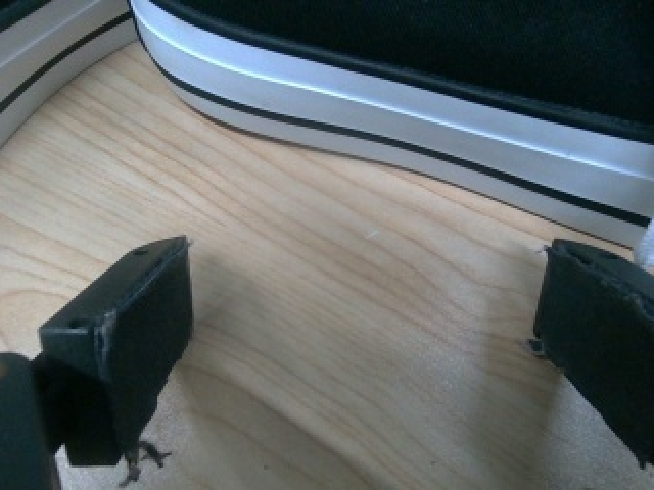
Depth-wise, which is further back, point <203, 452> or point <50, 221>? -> The more distant is point <50, 221>.
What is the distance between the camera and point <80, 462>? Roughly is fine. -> About 0.06 metres from the camera.
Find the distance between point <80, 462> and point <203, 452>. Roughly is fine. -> Close to 0.03 metres.
